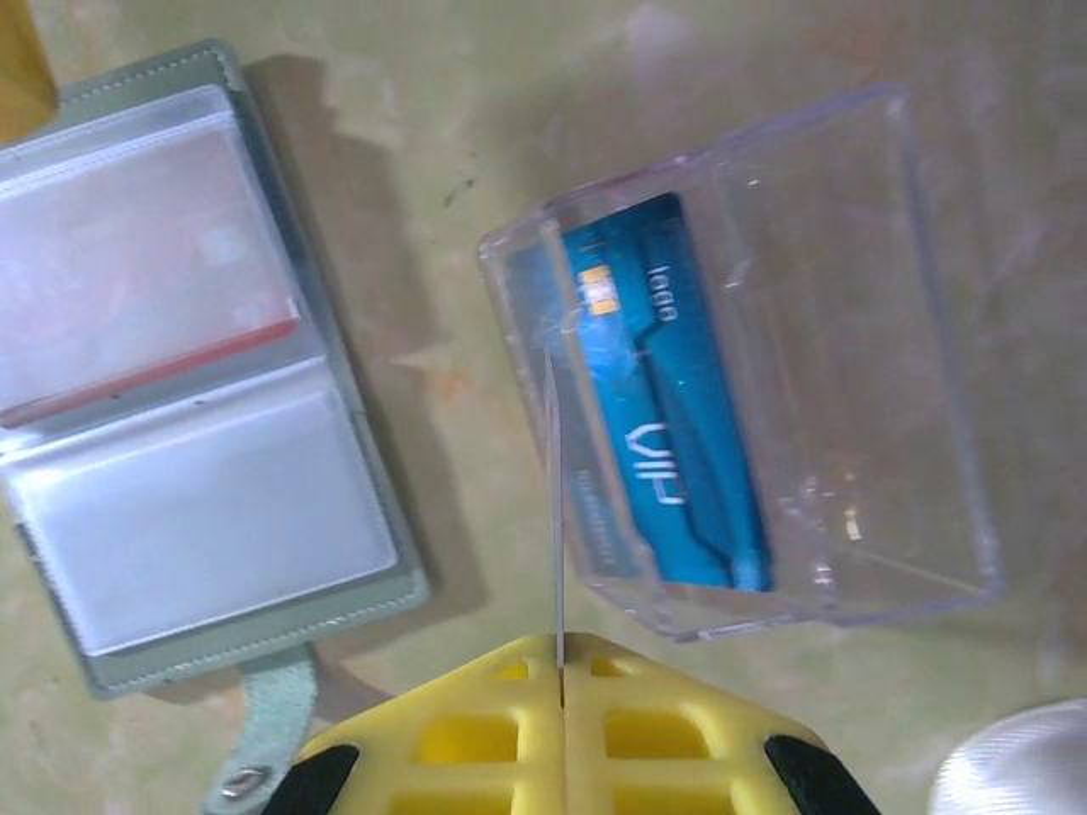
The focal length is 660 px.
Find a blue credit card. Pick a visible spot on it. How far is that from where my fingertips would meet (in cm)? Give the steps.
Where the fingertips would meet: at (560, 667), depth ≈ 9.3 cm
Blue credit card: at (654, 364), depth ≈ 14.9 cm
Ahead = object depth - fingertip depth = 14.9 - 9.3 = 5.6 cm
Right of the fingertips ≈ 2.2 cm
Down from the fingertips ≈ -4.6 cm
Total distance = √(ahead² + right² + down²) = √(5.6² + 2.2² + (-4.6)²) = 7.6 cm
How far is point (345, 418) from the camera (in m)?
0.179
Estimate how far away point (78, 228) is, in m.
0.167
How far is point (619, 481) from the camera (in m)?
0.169
